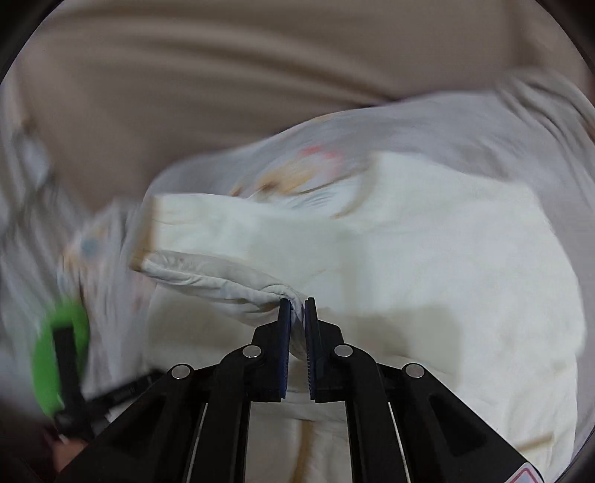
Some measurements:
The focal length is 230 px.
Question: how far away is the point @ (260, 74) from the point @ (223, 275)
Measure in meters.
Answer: 0.398 meters

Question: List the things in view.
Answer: white garment, grey patterned fabric, brown fabric, green object, black gripper

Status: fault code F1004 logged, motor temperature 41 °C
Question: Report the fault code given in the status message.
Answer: F1004

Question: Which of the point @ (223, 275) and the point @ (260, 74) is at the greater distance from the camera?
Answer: the point @ (260, 74)

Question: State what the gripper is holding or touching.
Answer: a fold of white fabric

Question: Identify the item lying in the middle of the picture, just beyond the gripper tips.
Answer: It is a white piece of fabric that looks like a garment.

